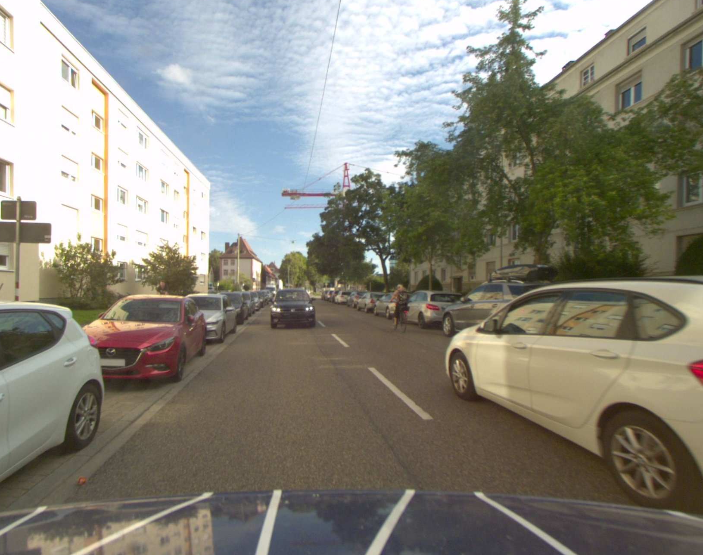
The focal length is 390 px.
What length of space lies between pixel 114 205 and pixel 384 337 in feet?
73.3

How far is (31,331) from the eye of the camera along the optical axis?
288 centimetres

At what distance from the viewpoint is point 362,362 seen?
8933 millimetres

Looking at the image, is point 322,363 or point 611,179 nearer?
point 322,363

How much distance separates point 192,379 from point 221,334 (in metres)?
3.84

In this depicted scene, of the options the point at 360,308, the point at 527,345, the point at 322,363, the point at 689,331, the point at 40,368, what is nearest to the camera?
the point at 40,368

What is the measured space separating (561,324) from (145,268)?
28.9 metres

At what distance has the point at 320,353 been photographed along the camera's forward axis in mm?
9972

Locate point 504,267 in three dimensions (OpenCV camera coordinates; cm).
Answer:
(1242, -79, 3644)

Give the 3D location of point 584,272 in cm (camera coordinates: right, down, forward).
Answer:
(1016, -17, 2011)

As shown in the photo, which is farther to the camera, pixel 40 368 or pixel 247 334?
pixel 247 334

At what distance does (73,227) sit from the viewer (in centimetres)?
2049

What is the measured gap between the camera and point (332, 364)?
8.53 metres

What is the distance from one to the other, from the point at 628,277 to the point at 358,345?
15.4 metres

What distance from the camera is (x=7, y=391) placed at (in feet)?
7.94

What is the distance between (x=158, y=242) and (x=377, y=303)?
2142cm

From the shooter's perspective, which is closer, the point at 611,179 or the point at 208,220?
the point at 611,179

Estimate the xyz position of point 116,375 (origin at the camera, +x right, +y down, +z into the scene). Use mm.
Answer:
(-3456, 1436, 5155)

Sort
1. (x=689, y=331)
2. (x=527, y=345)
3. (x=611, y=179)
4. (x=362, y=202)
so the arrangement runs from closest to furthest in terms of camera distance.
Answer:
(x=527, y=345) → (x=689, y=331) → (x=611, y=179) → (x=362, y=202)

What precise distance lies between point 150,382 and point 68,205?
2024 centimetres

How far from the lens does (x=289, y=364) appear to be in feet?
27.9

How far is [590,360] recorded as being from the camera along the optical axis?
3.94m

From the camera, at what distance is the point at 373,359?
9173 millimetres
